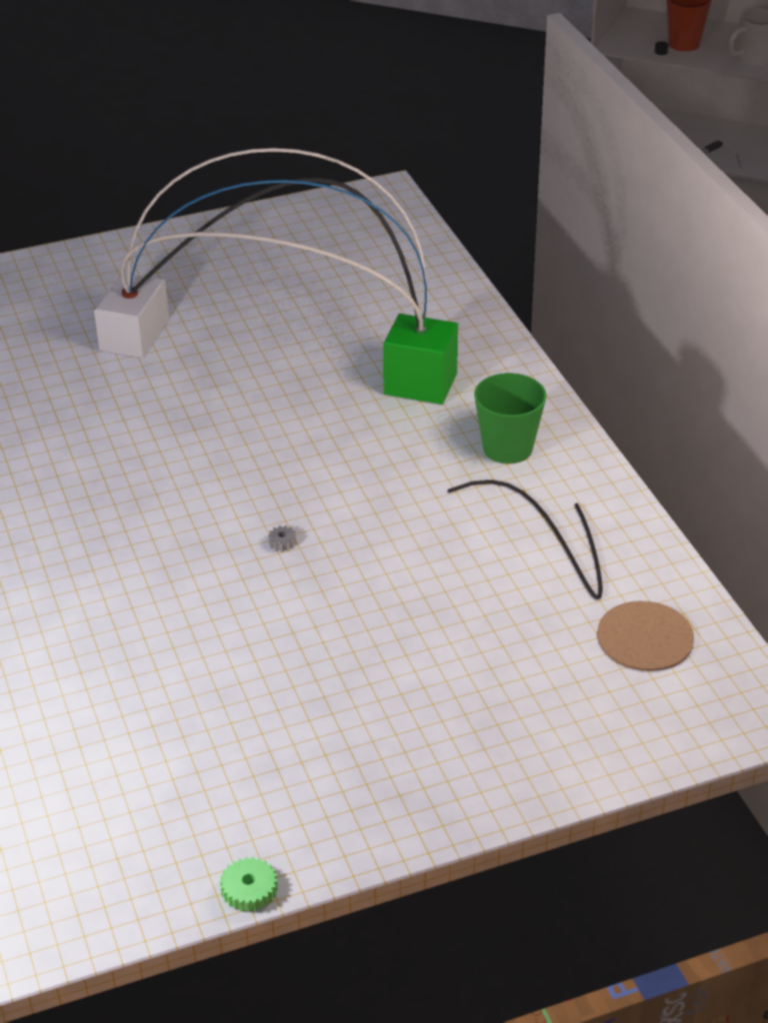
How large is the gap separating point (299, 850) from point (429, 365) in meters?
0.711

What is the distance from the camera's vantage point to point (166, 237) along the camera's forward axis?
2210 mm

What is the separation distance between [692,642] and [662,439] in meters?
0.717

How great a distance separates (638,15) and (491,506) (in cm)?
183.7

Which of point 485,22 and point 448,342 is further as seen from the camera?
point 485,22

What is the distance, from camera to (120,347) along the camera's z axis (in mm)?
2325

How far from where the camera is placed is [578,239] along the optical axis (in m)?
2.703

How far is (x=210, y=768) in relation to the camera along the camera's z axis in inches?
70.99

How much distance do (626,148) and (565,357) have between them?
467 millimetres

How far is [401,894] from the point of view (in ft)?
5.626

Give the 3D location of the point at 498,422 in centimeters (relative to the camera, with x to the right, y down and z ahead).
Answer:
(13.3, -10.4, 210.6)

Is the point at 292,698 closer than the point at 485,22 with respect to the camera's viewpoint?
Yes

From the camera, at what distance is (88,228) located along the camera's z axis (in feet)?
12.558

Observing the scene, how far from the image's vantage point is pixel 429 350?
7.209 feet

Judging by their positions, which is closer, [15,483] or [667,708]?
[667,708]

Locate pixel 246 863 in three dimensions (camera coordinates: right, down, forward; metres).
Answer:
(-0.129, 0.330, 1.696)

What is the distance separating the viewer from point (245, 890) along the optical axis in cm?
167.2

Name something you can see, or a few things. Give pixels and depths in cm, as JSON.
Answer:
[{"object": "gear", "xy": [282, 538], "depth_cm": 204.2}, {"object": "coaster", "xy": [645, 635], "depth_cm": 193.1}]
